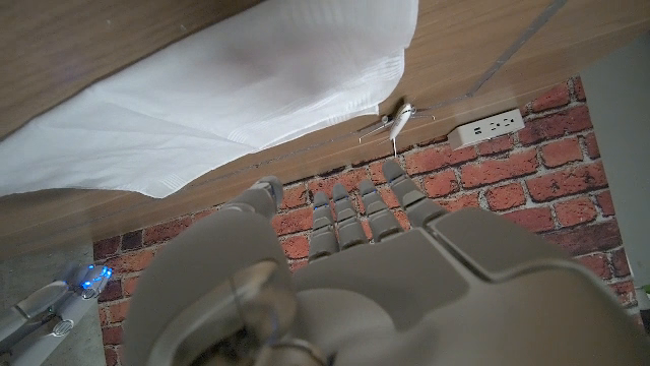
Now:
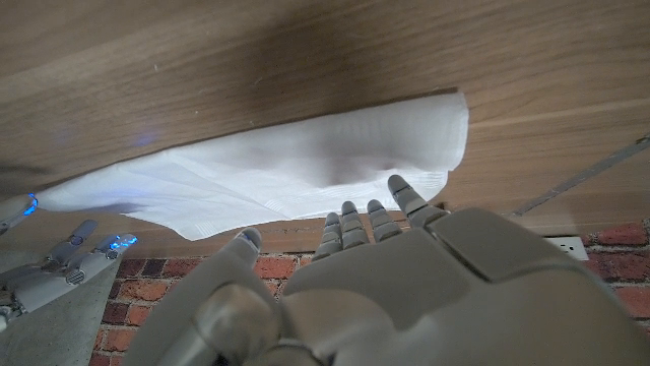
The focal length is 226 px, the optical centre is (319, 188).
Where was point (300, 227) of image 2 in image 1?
[270, 157]
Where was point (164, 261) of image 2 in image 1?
[140, 232]
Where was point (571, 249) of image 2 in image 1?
[512, 121]
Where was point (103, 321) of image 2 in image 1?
[99, 301]
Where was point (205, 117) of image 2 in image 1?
[123, 28]
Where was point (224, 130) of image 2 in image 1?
[153, 44]
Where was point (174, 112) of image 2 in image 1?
[79, 27]
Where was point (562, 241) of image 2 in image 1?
[504, 116]
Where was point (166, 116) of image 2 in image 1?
[70, 35]
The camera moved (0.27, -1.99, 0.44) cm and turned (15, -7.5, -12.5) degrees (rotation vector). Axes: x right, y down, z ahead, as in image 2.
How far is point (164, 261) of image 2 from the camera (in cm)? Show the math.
In image 1: (140, 232)
Lens distortion: small
With the camera's turn undone = (140, 232) rotated by (-15, 7.5, 12.5) degrees = (163, 253)
Shift in y = 253 - 261 = -8 px, too small to triangulate
Estimated depth ≈ 80.6 cm
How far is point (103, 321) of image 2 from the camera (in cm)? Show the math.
In image 1: (99, 301)
Lens distortion: small, but non-square pixels can throw off triangulation
Estimated depth ≈ 78.0 cm
